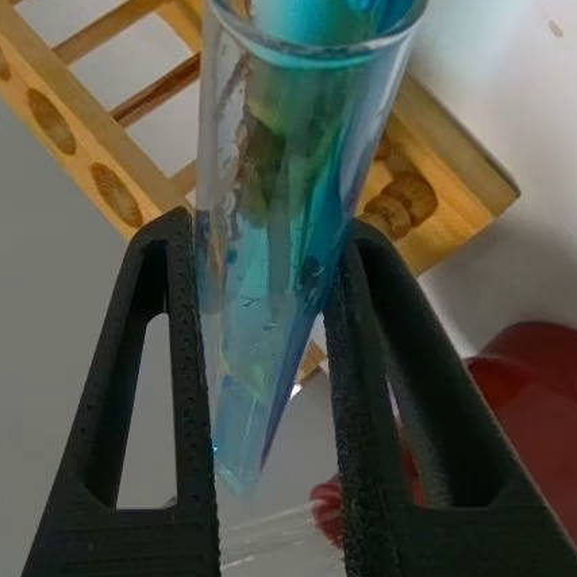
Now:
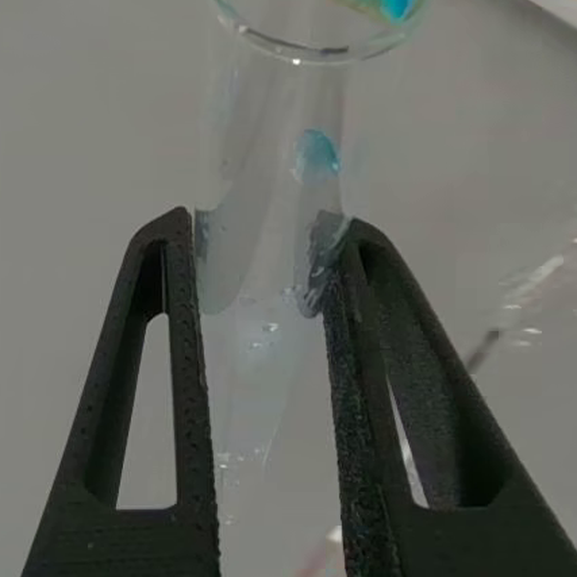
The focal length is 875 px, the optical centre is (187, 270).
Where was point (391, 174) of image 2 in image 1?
[57, 377]
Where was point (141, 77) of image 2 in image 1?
out of view
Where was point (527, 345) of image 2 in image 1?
hidden
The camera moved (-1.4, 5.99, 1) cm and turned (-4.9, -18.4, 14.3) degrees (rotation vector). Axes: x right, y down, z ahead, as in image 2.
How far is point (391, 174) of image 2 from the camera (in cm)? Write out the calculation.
Same point in image 1: (57, 377)
Lens distortion: small
With the camera's turn undone = (57, 377) rotated by (4.9, 18.4, -14.3) degrees = (359, 296)
Disparity in y = 296 - 174 = 122 px
Pixels from centre = 296 - 270 = 26 px
Depth = (focal length * move down - pixels from centre * move ahead) / disparity = (875 * 5.99 - 26 * 1) / 122 = (5241.25 - 26) / 122 = 5215.25 / 122 = 42.7 cm
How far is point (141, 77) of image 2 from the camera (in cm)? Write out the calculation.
Same point in image 1: out of view, so can't triangulate
Estimated depth ≈ 46.4 cm
